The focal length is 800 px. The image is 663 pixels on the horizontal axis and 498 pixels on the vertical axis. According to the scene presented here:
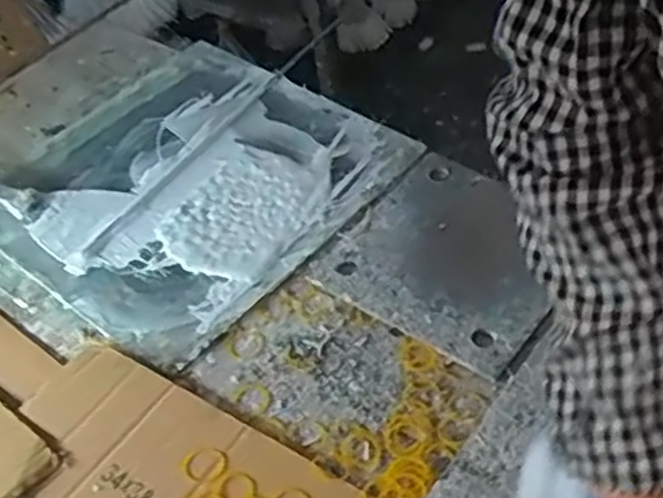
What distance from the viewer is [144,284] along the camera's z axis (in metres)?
0.715

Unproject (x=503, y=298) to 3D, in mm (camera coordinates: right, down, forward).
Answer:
(142, 40, 655)

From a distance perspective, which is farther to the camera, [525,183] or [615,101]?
[525,183]

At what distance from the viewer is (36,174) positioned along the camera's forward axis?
844 millimetres

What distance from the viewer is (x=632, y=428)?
1.284 ft

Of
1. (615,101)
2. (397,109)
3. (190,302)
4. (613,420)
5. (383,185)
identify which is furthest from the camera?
(397,109)

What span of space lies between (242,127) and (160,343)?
0.276m

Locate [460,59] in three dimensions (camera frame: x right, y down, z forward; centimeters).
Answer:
(31.1, -45.4, 193.8)

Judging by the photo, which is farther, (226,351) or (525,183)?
(226,351)

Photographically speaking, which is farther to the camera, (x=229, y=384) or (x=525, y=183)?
(x=229, y=384)

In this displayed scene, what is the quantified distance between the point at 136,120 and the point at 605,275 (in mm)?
610

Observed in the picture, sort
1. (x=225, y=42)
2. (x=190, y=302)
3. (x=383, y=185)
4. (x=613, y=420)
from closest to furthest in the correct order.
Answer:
(x=613, y=420) → (x=190, y=302) → (x=383, y=185) → (x=225, y=42)

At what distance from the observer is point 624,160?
388 mm

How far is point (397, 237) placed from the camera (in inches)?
28.11

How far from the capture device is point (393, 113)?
190.6cm

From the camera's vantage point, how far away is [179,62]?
94.5cm

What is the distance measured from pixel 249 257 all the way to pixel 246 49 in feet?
3.501

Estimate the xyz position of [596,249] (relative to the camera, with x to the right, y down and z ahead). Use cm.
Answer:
(13.0, 0.0, 38.5)

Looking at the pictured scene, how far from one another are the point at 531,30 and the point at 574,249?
11.3cm

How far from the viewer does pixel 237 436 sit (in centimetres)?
59.7

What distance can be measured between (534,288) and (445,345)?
9.0 cm

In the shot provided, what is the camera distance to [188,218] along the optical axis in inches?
30.00

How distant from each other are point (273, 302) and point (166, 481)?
178mm
